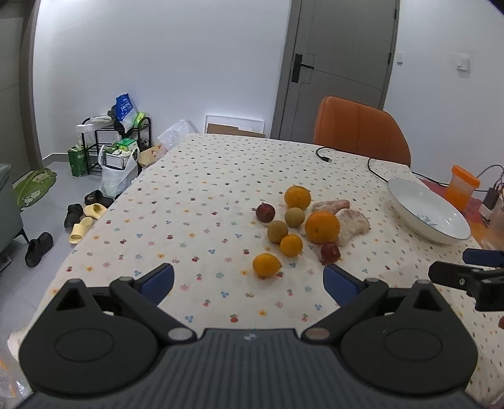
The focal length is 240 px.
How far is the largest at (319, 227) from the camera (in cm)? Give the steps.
Real span ≈ 4.4 cm
Edge pixels: (304, 227), (340, 227)
Apparent span = 340 − 304 = 36 px
Depth = focal length × real span ÷ apparent span = 240 × 4.4 ÷ 36 = 29.3 cm
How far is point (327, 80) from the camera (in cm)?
152.5
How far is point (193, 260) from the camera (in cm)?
23.8
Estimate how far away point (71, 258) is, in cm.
20.3
